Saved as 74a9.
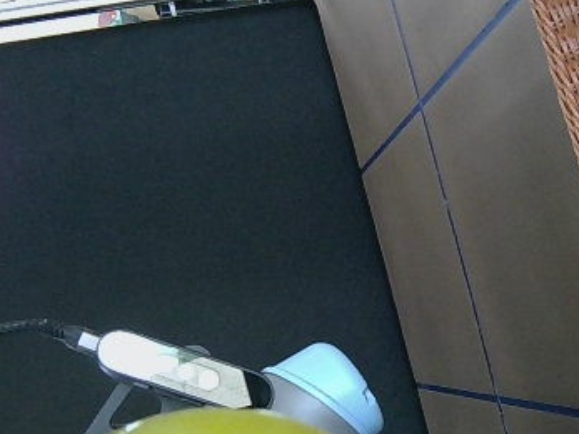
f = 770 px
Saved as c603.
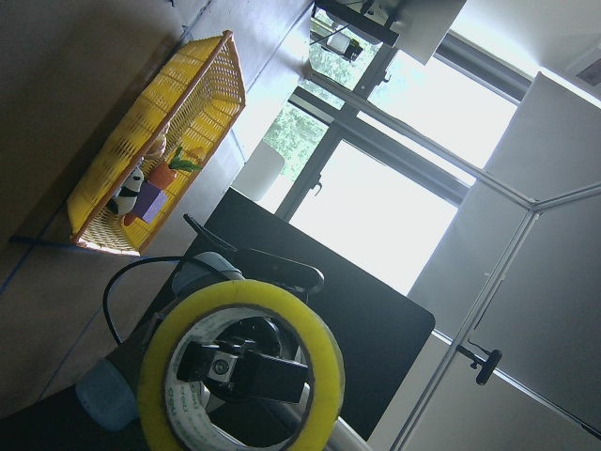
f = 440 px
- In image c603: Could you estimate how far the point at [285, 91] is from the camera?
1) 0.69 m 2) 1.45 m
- 2
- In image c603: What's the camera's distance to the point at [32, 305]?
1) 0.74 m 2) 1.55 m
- 1
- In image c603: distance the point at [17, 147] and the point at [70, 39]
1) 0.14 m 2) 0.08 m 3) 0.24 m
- 1
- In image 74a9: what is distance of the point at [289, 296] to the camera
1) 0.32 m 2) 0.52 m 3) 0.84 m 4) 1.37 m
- 4
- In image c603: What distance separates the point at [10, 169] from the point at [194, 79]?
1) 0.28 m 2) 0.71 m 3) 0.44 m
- 1
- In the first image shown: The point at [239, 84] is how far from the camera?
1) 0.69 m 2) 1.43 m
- 2
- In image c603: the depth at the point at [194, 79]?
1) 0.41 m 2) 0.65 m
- 2
